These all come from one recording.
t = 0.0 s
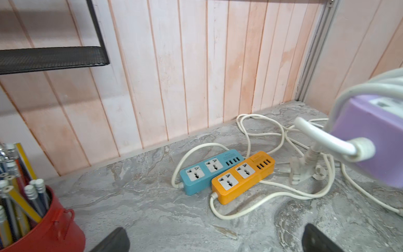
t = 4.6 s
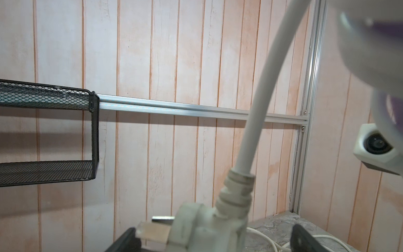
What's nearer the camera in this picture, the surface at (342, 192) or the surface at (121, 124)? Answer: surface at (121, 124)
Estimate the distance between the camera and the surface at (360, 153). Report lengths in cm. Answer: 14.1
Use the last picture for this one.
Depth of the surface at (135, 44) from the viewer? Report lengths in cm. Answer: 44.8
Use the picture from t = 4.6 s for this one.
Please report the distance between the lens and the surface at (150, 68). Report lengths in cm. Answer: 46.6
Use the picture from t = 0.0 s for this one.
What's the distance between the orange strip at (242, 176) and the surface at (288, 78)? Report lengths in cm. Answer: 51.6
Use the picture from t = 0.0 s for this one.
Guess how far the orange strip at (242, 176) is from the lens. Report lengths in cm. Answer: 37.3
